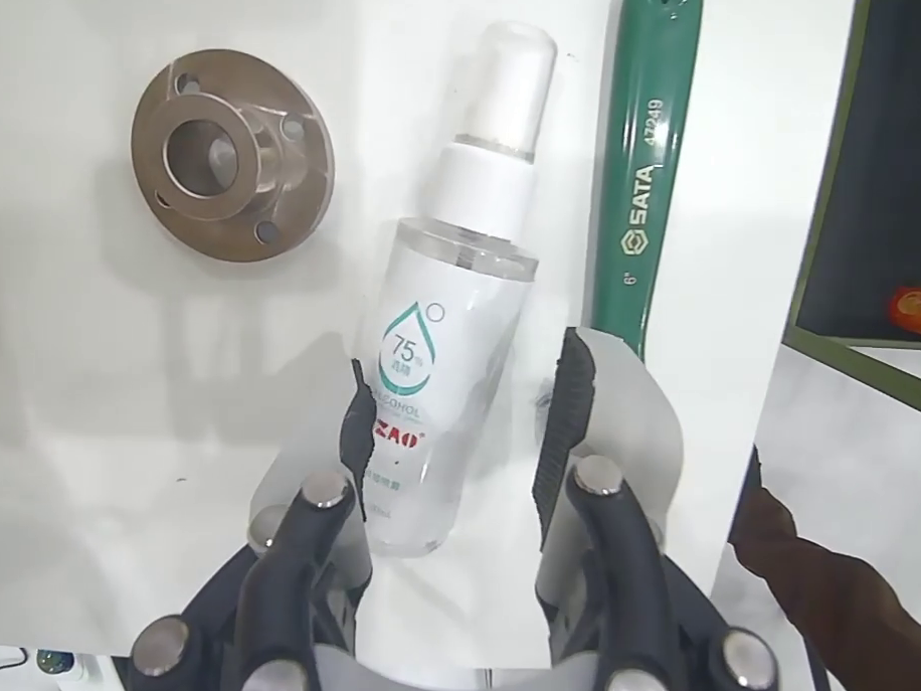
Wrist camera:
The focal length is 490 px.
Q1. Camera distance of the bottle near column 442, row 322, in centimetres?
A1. 10.6 centimetres

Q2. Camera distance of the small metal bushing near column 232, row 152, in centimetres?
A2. 12.5 centimetres

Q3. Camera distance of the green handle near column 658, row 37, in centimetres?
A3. 12.0 centimetres

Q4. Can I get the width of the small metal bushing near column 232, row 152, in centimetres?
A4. 5.2 centimetres

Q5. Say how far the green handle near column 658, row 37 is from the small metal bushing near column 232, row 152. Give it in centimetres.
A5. 11.4 centimetres

